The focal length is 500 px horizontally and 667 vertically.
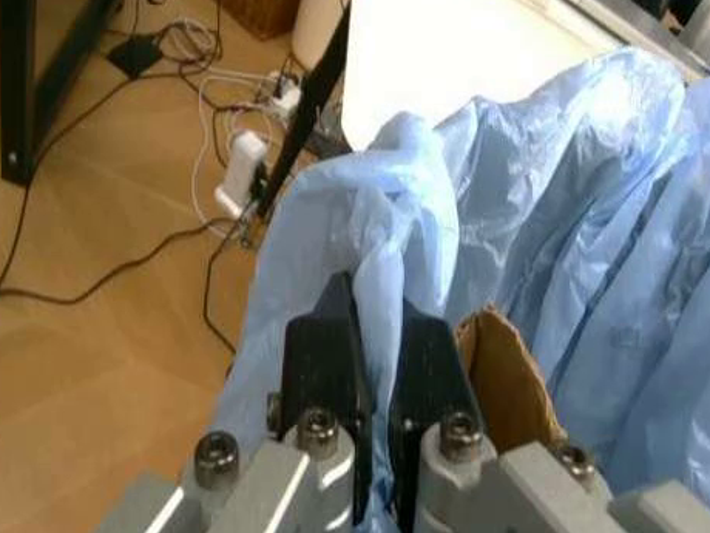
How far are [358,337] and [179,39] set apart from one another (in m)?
1.745

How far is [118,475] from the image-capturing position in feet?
2.805

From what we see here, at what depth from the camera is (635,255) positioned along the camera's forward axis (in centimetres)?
20.7

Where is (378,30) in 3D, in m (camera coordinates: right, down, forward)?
(0.018, -0.132, 0.383)

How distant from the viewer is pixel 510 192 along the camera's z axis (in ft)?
0.596

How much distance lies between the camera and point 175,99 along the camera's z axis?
4.851 feet

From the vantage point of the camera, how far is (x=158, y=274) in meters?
1.126

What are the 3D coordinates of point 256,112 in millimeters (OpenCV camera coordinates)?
(-323, -380, 1645)

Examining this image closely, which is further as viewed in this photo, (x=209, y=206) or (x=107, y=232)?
(x=209, y=206)

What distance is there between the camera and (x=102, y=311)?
1.011 m

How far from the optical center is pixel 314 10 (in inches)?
72.39

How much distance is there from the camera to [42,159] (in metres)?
1.137

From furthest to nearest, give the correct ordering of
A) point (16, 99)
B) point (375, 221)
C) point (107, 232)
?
point (107, 232) → point (16, 99) → point (375, 221)

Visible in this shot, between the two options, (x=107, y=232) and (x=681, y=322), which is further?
(x=107, y=232)

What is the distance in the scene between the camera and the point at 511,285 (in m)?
0.196

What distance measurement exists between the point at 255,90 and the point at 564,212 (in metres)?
1.625

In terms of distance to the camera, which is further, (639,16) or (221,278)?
(221,278)

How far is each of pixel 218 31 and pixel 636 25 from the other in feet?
4.584

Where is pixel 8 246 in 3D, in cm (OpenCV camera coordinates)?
(-71.9, -3.2, 98.4)

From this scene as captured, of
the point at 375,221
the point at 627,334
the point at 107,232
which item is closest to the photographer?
the point at 375,221

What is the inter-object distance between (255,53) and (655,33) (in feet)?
4.418

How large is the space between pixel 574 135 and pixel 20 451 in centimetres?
93.8

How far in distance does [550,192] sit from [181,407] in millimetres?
933
